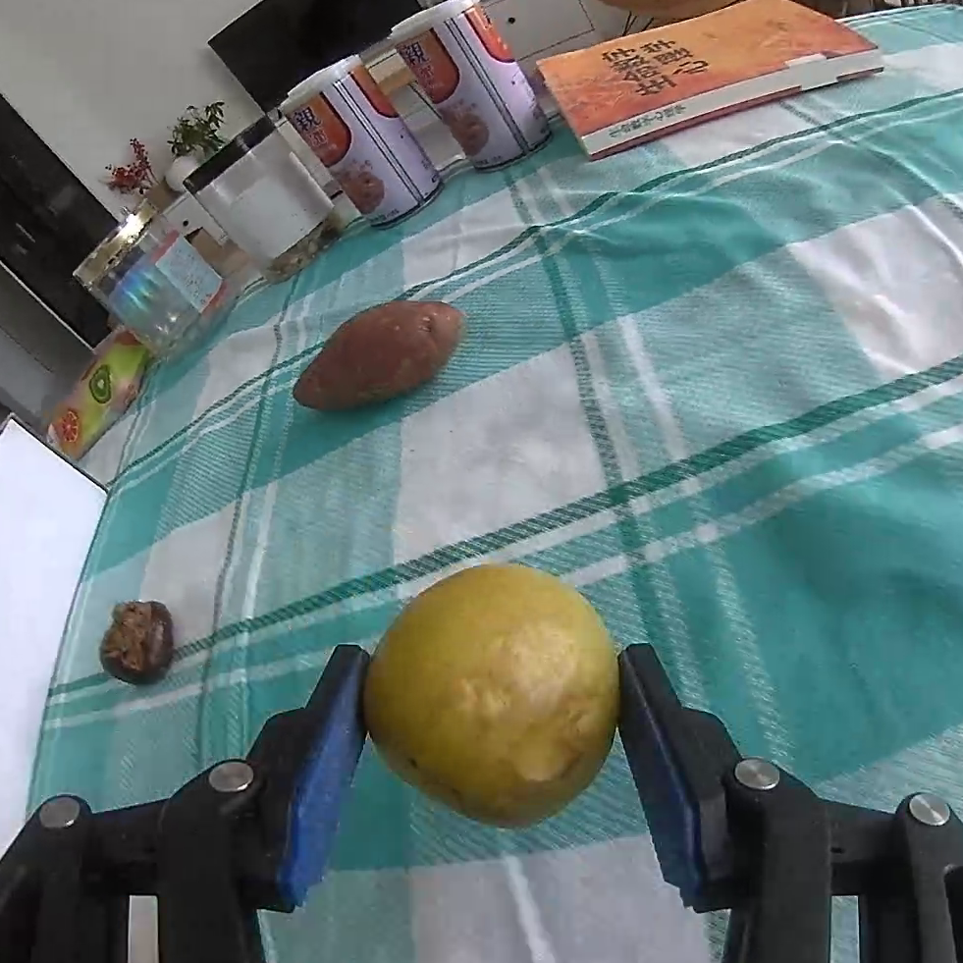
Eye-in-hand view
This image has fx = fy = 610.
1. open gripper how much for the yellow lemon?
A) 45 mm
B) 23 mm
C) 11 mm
A
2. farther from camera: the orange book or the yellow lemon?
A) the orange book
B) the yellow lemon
A
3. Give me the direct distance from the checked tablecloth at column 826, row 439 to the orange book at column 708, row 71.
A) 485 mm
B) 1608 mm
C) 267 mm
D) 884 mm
C
